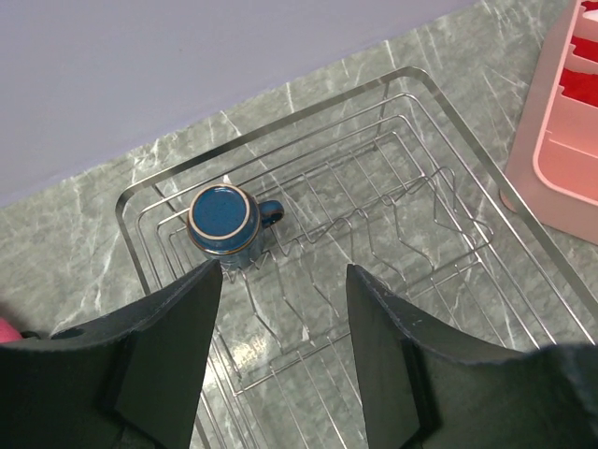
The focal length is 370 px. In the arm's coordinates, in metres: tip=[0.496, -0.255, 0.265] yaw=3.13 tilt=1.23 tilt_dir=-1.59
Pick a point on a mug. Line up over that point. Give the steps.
Mug: pixel (227, 222)
Where the gripper would land: (289, 324)
Gap right in the picture ~ -0.050 m
Gap up in the picture ~ 0.070 m
Picture right, in the arm's axes = (cos(yaw), sin(yaw)) = (cos(3.13), sin(3.13)) = (-1.000, 0.012)
Picture up, in the arm's axes = (-sin(yaw), cos(yaw)) = (-0.012, -1.000)
Move = gap right * picture right + gap up * picture up = -0.050 * (-1.000, 0.012) + 0.070 * (-0.012, -1.000) = (0.049, -0.071) m
Goal = tip + move = (0.496, -0.255) + (0.049, -0.071) = (0.545, -0.326) m
Length of the move = sqrt(0.049**2 + (-0.071)**2) = 0.086 m
Lined up before the move (within 0.02 m)? 0.086 >= 0.02, so no
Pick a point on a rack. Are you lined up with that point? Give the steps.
Rack: pixel (385, 182)
Where the gripper would land: (289, 324)
Gap right in the picture ~ 0.109 m
Gap up in the picture ~ 0.161 m
Picture right, in the arm's axes = (cos(yaw), sin(yaw)) = (cos(3.13), sin(3.13)) = (-1.000, 0.012)
Picture up, in the arm's axes = (-sin(yaw), cos(yaw)) = (-0.012, -1.000)
Move = gap right * picture right + gap up * picture up = 0.109 * (-1.000, 0.012) + 0.161 * (-0.012, -1.000) = (-0.111, -0.160) m
Goal = tip + move = (0.496, -0.255) + (-0.111, -0.160) = (0.385, -0.415) m
Length of the move = sqrt((-0.111)**2 + (-0.160)**2) = 0.195 m
Lined up (within 0.02 m)? 0.195 >= 0.02, so no
